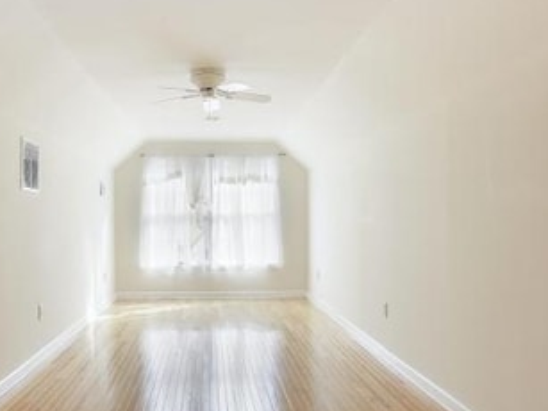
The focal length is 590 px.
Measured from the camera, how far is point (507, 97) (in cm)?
286

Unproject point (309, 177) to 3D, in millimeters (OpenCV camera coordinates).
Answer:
(503, -397, 8746)

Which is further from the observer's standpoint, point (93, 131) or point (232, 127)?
point (232, 127)

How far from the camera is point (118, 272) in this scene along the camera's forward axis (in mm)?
8548

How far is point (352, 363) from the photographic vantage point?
4.70 m

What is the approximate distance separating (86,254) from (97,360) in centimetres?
198

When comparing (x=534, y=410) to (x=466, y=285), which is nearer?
(x=534, y=410)

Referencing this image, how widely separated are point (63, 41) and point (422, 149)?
8.23ft

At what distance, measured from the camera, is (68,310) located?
550 centimetres

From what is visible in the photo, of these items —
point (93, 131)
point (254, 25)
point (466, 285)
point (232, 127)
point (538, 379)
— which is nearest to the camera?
point (538, 379)

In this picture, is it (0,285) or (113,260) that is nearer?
(0,285)

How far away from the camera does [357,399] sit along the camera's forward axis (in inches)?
146

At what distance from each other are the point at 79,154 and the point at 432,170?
12.3ft

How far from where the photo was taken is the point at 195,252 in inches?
340

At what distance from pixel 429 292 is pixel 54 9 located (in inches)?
113

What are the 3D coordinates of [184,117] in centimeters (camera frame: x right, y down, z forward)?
(-107, -104, 700)

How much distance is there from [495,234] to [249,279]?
6020 millimetres

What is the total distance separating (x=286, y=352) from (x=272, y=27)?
2.69 metres

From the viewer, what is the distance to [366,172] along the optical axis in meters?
5.34

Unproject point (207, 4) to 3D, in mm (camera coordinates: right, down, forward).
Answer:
(-395, -1179, 3512)

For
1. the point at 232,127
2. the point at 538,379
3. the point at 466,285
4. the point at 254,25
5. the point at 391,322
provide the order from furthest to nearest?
1. the point at 232,127
2. the point at 391,322
3. the point at 254,25
4. the point at 466,285
5. the point at 538,379

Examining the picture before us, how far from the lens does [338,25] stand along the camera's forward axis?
3.94 metres

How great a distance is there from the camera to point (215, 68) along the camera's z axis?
188 inches
